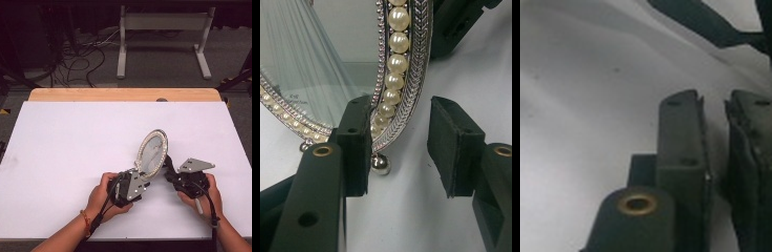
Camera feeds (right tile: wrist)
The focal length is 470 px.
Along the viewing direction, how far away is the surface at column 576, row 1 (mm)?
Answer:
153 millimetres
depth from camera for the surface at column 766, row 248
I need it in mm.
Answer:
76 millimetres
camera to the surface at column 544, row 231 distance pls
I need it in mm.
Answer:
116 millimetres
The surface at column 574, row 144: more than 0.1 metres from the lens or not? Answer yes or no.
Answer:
yes
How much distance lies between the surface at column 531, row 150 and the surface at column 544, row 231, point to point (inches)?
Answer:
0.9 inches
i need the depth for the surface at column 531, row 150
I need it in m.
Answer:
0.126 metres
